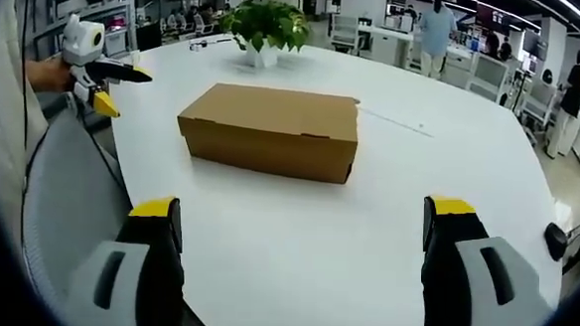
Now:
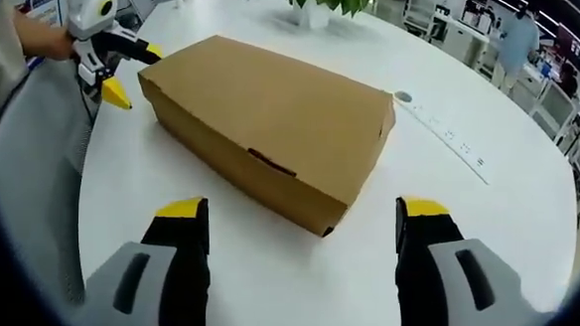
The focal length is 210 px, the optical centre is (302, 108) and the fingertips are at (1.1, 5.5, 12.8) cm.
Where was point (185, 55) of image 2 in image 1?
[206, 98]
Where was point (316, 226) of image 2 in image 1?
[337, 176]
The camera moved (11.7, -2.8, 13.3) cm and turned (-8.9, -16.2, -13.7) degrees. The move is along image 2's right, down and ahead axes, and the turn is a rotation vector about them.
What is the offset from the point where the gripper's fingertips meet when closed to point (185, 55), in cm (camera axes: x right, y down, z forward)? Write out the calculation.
In image 1: (206, 98)
Lens distortion: too large to triangulate
Estimated depth ≈ 26.3 cm
Right of the camera ≈ -16.9 cm
Down from the camera ≈ -7.8 cm
From the fingertips = (right, down, depth) − fingertips = (-16.9, -7.8, 26.3) − (1.1, 5.5, 12.8) = (-18.0, -13.3, 13.5) cm
Between the fingers? no
